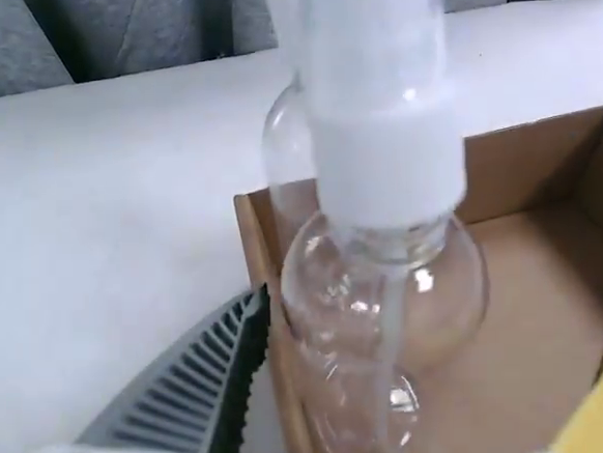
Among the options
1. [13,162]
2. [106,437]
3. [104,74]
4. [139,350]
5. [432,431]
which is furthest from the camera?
[104,74]

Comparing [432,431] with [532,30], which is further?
[532,30]

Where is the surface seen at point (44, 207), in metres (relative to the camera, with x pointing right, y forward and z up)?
(-0.134, 0.246, 0.010)

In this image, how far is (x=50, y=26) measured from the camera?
313 mm

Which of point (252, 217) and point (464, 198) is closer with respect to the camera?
point (252, 217)

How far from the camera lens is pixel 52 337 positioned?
19.1 cm

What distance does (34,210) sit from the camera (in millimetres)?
245

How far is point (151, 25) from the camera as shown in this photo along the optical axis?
1.019 feet

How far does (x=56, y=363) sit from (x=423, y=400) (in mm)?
139

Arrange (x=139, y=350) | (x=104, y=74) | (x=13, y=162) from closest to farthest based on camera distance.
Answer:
(x=139, y=350) < (x=13, y=162) < (x=104, y=74)

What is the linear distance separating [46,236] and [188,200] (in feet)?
0.23

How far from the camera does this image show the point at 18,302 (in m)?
0.20

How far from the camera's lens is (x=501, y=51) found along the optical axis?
0.33 metres

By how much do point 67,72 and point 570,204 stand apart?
321 mm

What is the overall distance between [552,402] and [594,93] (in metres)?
0.22

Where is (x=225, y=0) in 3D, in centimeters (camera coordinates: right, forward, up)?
(-4.9, 30.4, 14.6)

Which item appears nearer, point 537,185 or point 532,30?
point 537,185

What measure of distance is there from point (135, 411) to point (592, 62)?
351mm

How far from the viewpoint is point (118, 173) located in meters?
0.26

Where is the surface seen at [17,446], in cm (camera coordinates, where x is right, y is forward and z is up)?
(-9.8, 16.1, -7.6)

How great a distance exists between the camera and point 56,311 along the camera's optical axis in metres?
0.20

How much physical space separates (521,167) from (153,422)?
174 millimetres

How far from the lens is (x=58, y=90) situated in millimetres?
322
